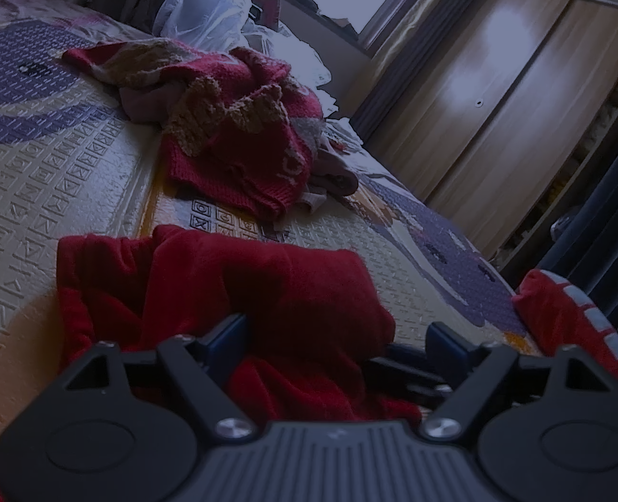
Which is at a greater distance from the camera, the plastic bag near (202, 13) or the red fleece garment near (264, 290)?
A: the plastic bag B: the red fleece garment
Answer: A
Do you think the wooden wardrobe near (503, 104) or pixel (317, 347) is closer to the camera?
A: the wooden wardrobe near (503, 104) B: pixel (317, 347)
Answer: B
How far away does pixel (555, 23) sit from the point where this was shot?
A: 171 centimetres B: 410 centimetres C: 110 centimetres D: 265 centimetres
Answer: C
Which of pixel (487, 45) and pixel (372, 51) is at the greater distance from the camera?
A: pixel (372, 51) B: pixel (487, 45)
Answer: A
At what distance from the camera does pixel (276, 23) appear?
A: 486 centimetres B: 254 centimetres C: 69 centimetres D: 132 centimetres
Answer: D
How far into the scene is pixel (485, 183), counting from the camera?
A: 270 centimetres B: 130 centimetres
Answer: B
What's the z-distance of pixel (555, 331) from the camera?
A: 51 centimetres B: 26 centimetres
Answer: A
